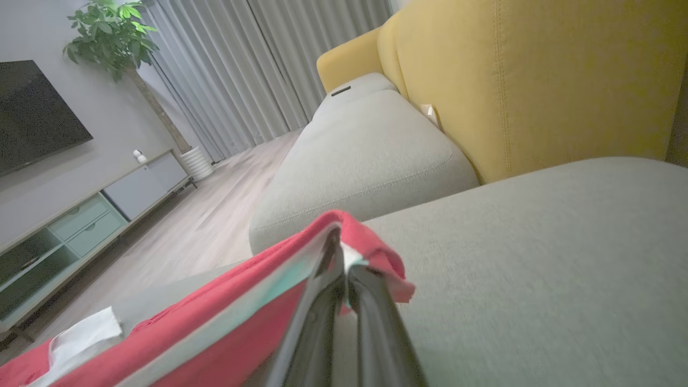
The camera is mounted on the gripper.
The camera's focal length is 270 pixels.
[INFO] the spot at pixel x=451, y=336 distance to camera: 0.7 ft
[INFO] depth reading for the TV cabinet located at x=81, y=226: 6.1 ft
[INFO] depth at the spot at pixel x=135, y=150: 9.3 ft
[INFO] range to the spot at pixel x=362, y=106: 4.0 ft
[INFO] distance the TV cabinet located at x=81, y=226 to the spot at pixel x=135, y=150: 4.3 ft
[INFO] distant one of the spot at pixel x=200, y=76, the spot at pixel x=638, y=161: The spot at pixel x=200, y=76
